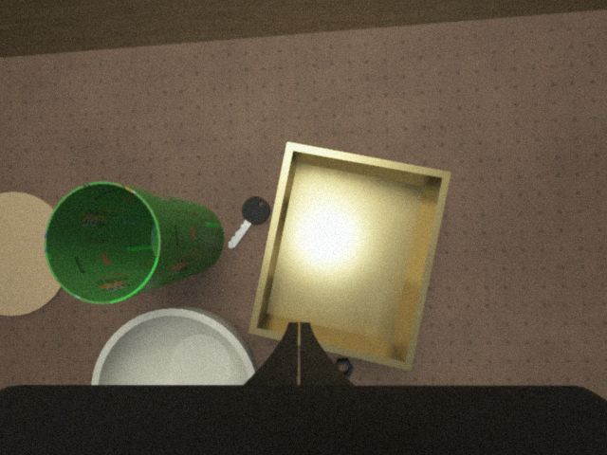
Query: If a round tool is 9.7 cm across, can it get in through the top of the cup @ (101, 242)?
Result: no
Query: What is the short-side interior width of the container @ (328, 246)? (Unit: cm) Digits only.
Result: 9.8
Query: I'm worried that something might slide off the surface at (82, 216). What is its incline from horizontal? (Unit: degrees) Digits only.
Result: 90
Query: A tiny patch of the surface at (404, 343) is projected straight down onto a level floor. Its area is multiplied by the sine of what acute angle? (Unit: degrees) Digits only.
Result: 1
